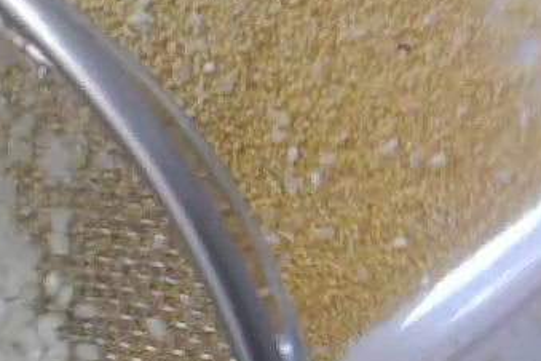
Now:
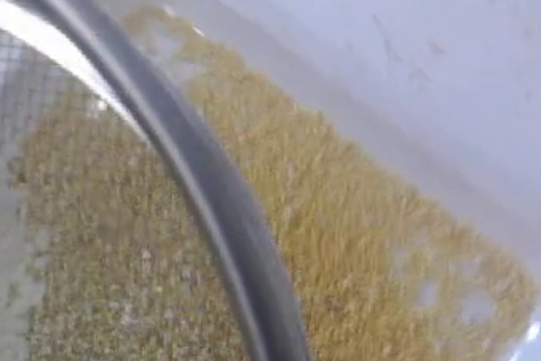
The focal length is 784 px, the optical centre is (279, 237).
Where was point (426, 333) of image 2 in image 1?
[516, 96]
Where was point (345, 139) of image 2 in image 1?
out of view
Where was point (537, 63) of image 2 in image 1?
out of view
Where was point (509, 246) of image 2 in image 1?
out of view
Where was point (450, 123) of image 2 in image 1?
out of view
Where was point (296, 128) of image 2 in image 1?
out of view
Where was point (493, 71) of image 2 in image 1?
out of view
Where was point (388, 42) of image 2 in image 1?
out of view
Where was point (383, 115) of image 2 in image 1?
out of view
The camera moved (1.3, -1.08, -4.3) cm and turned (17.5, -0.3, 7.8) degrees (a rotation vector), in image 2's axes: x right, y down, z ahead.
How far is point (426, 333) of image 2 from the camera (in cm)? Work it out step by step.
Match in image 1: (516, 96)
Lens distortion: small
With the camera's turn undone = (516, 96) rotated by (-17.5, 0.3, -7.8) degrees = (512, 306)
Parallax in x = 512 - 426 = 86 px
Pixels from centre = 512 - 279 = 233 px
Depth = (focal length · move right - pixels from centre · move ahead) / parallax = (784 · 1.3 - 233 · (-4.3)) / 86 = (1019.2 - (-1001.9)) / 86 = 2021.1 / 86 = 23.5 cm
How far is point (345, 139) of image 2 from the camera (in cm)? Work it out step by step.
Match in image 1: out of view, so can't triangulate
Estimated depth ≈ 24.2 cm
